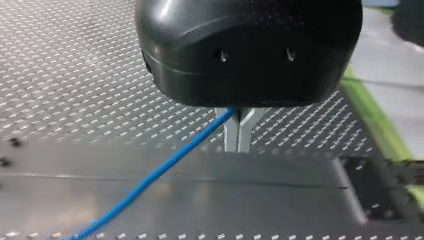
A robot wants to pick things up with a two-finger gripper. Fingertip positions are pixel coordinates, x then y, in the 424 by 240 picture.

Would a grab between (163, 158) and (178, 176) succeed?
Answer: Yes

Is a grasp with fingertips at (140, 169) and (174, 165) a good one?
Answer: No

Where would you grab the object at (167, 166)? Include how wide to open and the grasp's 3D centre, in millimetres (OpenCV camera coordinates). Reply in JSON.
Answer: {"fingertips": [[164, 158], [180, 173]], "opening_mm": 30, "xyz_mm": [-53, 45, 370]}

